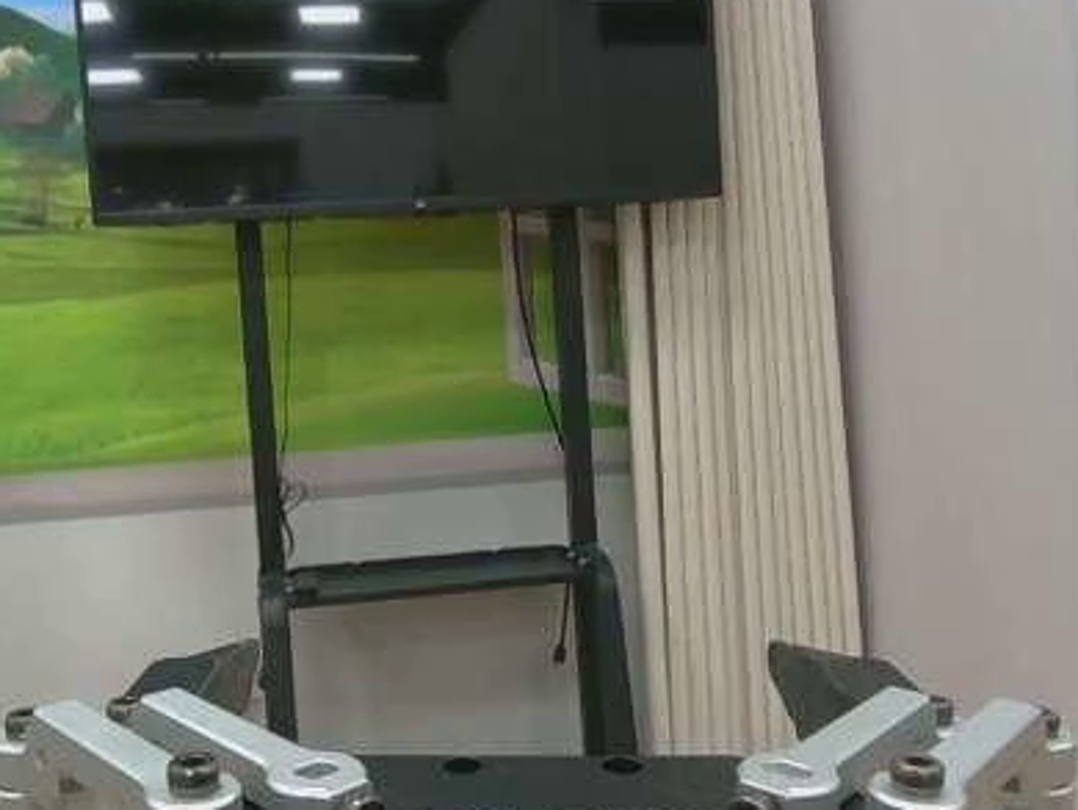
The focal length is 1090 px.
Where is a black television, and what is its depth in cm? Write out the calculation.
Location: (396, 29)
Edges: (79, 31), (711, 7)
Size in the image = √((711 - 79)² + (31 - 7)²) = 632 px
Actual size ≈ 96.2 cm
Distance = focal length · actual size / size in the image = 1090 · 96.2 / 632 = 165.9 cm
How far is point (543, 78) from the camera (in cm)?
167.5
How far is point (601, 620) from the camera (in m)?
1.72
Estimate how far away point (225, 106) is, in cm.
159.8
